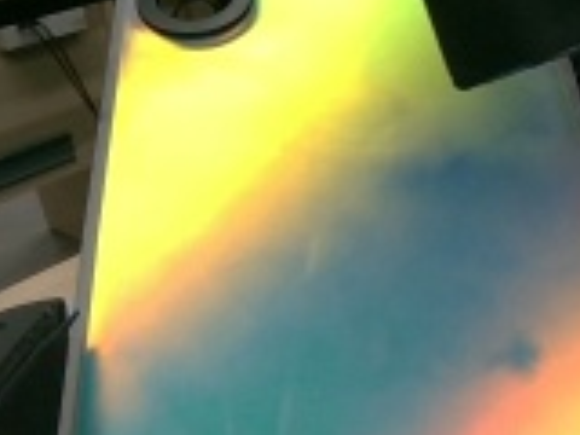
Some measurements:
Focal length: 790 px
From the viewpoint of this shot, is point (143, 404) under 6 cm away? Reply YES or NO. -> NO
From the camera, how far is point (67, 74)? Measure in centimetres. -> 151.4
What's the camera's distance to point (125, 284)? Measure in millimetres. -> 89
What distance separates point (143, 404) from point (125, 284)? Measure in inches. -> 0.6
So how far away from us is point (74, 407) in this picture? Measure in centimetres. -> 8.1
